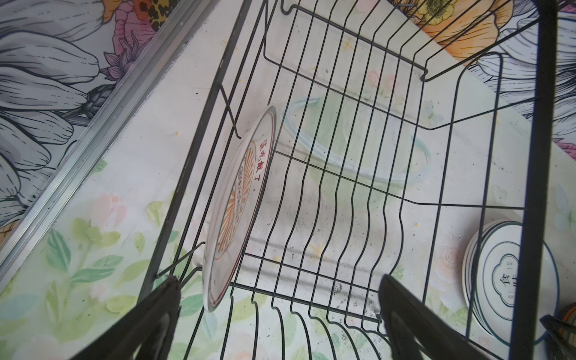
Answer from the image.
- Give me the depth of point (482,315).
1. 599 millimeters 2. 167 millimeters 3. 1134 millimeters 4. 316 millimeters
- 4
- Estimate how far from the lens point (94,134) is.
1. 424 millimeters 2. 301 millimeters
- 2
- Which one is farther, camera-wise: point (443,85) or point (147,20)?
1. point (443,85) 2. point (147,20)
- 1
